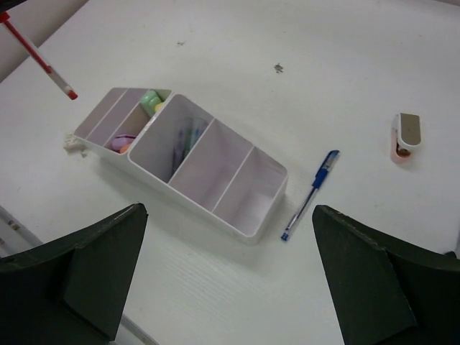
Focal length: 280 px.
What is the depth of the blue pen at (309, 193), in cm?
39.5
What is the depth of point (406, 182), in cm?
37.2
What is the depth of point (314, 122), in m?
0.427
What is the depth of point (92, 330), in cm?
9.5
